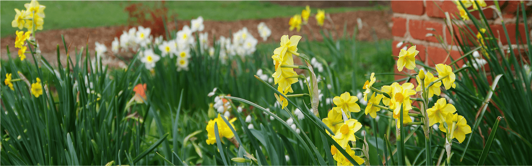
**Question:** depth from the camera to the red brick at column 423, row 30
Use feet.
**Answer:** 4.3

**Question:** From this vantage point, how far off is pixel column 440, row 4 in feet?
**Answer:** 4.1

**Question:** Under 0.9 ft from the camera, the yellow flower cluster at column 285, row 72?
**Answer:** No.

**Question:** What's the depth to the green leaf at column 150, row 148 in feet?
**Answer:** 2.5

